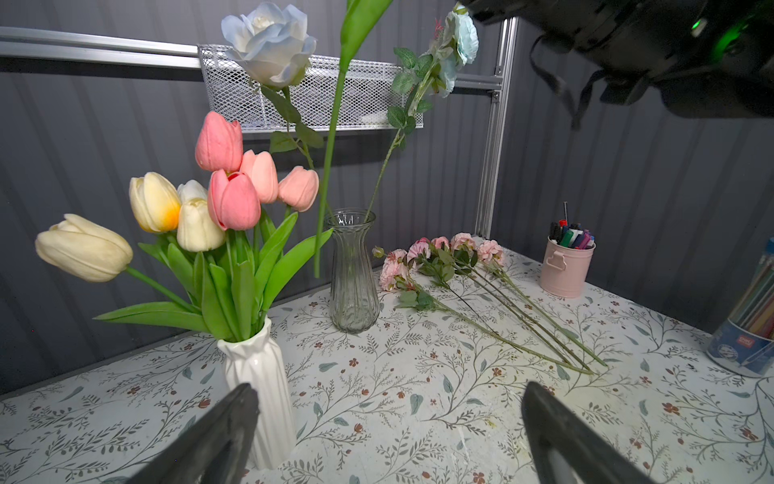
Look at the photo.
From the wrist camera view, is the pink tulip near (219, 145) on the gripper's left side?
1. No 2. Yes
2
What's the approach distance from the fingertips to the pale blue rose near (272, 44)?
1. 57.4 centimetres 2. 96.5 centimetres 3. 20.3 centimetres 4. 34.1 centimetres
3
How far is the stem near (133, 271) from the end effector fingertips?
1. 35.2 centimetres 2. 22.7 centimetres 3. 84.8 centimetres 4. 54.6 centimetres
2
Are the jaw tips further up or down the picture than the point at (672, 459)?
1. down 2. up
2
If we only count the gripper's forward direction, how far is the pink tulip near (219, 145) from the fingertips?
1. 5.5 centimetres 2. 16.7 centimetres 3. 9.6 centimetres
2
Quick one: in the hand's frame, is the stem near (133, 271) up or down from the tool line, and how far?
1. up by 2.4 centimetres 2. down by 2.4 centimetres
2
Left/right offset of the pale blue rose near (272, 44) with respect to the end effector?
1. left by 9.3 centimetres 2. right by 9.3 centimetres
1
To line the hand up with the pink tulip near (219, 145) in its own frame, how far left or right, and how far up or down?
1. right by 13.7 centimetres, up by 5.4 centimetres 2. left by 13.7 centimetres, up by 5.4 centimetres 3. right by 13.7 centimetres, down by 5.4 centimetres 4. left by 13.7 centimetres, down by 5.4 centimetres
2
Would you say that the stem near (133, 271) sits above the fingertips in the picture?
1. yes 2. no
1
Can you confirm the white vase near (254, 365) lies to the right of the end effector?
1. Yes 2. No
2
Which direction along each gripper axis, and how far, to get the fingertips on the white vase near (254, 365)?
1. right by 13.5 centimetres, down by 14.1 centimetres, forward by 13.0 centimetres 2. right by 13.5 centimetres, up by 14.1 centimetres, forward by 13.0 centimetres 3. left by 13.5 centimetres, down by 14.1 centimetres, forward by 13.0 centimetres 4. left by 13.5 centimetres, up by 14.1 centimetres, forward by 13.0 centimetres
3
